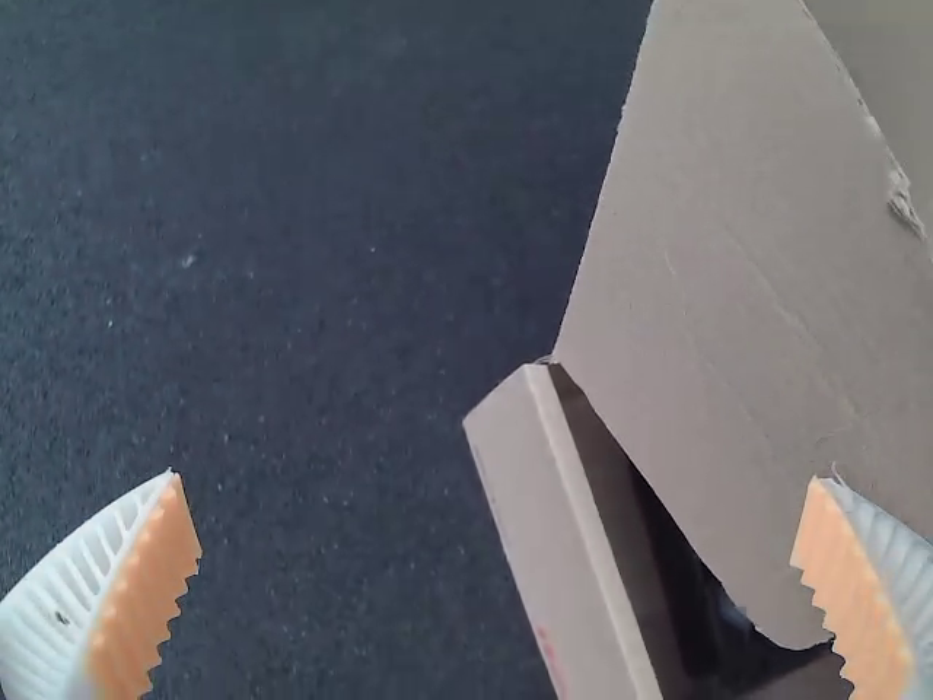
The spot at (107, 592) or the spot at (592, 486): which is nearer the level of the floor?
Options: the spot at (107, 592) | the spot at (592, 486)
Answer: the spot at (592, 486)
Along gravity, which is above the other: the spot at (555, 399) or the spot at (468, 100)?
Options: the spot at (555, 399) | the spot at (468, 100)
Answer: the spot at (555, 399)
